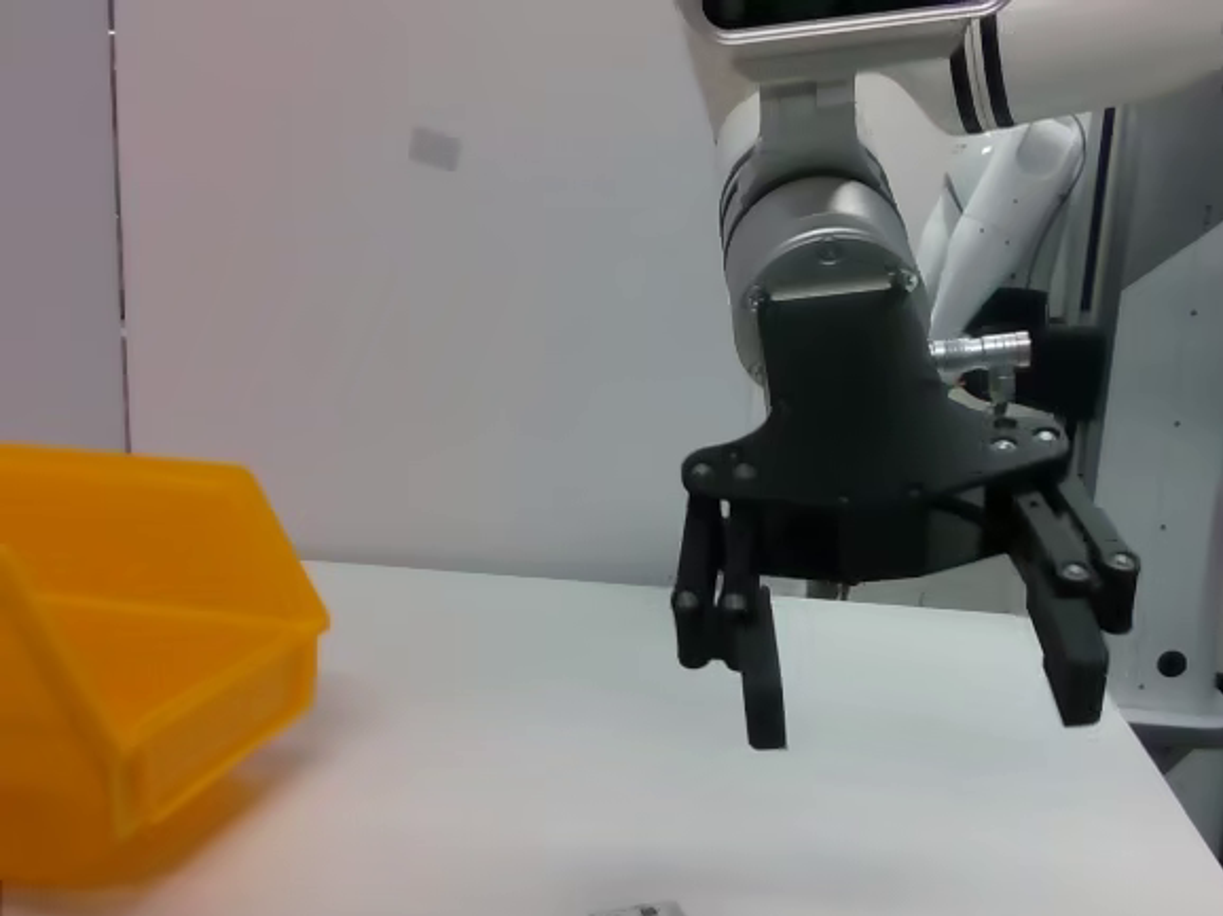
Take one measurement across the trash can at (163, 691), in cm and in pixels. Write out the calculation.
True size ~ 15.5 cm
Edge pixels: (163, 460), (163, 853)
Size in the image = 853 - 460 = 393 px
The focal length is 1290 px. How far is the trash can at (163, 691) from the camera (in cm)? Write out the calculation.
Distance from the camera = focal length * true size / size in the image = 1290 * 15.5 / 393 = 50.9 cm
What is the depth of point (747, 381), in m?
0.811
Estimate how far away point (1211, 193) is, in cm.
187.1
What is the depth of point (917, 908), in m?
0.444
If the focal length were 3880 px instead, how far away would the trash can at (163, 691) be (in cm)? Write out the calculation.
Distance from the camera = focal length * true size / size in the image = 3880 * 15.5 / 393 = 153.0 cm
